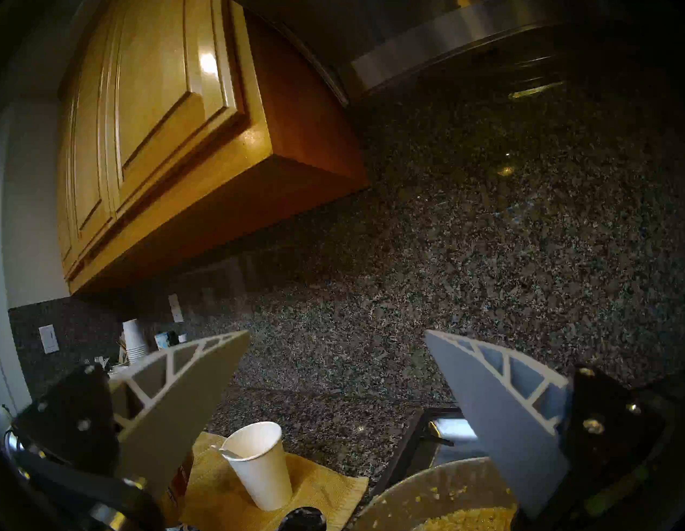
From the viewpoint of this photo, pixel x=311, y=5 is 28.7cm away.
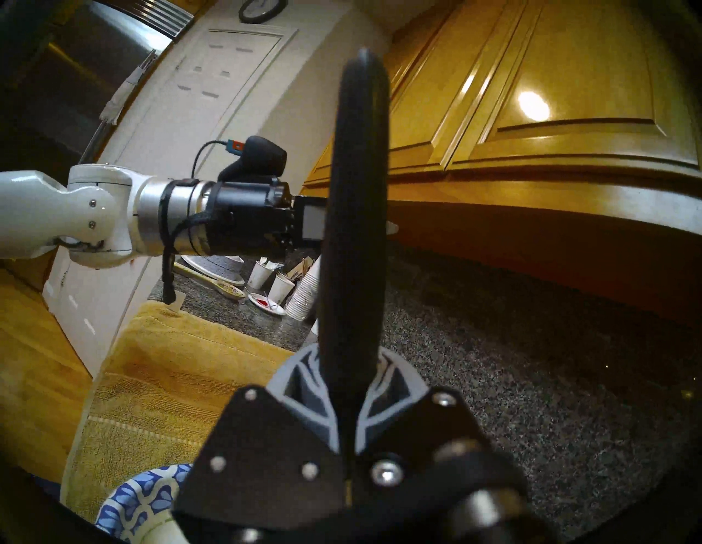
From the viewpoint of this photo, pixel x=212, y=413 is 32.3cm away.
